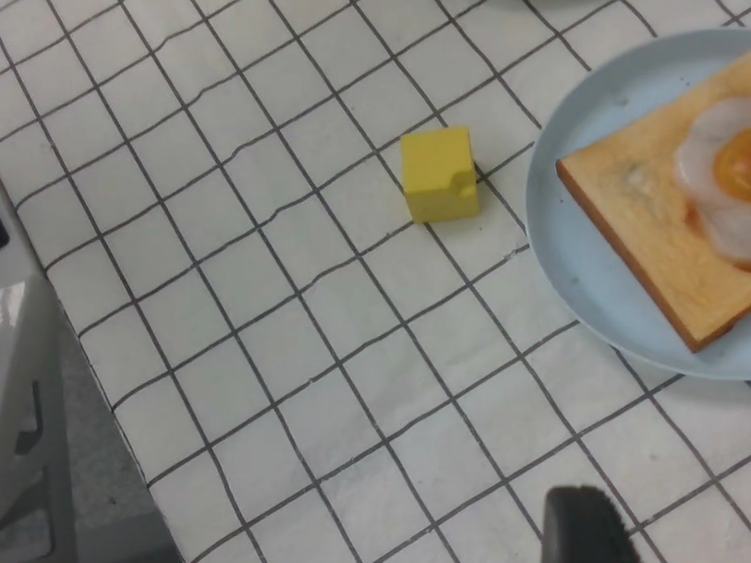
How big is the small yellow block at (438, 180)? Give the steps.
Actual span ≈ 4.5 cm
Endpoints: (432, 131), (444, 219)
Apparent span = √((444 - 432)² + (219 - 131)²) = 89 px
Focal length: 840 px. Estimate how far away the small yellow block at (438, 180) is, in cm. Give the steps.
Distance = focal length · actual span / apparent span = 840 · 4.5 / 89 = 42.5 cm
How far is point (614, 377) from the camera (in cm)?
40.2
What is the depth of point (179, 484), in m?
0.429
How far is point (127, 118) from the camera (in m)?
0.509
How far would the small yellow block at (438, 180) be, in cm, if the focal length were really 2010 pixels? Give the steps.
Distance = focal length · actual span / apparent span = 2010 · 4.5 / 89 = 101.6 cm
